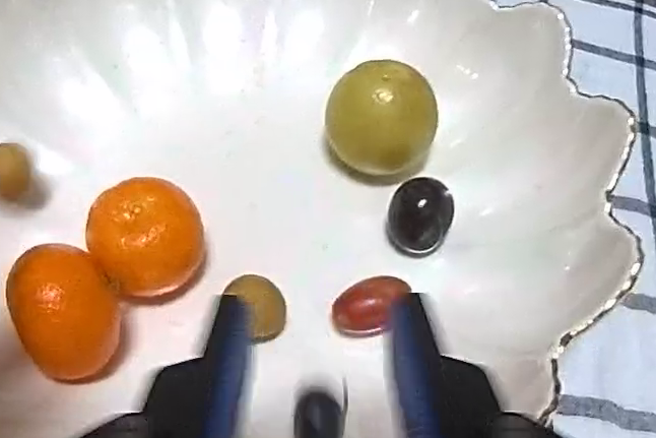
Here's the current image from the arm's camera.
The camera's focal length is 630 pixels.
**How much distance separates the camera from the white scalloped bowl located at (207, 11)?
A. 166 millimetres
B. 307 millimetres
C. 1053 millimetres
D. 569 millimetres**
B. 307 millimetres

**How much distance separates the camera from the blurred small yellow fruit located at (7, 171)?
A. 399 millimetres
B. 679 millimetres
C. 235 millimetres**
C. 235 millimetres

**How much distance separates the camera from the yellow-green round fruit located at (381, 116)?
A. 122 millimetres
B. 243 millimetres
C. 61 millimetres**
B. 243 millimetres

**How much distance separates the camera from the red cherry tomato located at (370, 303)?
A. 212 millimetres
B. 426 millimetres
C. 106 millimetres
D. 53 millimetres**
A. 212 millimetres

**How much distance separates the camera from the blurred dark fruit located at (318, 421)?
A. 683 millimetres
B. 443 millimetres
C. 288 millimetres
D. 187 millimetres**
D. 187 millimetres

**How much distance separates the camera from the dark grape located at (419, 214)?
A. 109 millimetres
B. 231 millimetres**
B. 231 millimetres

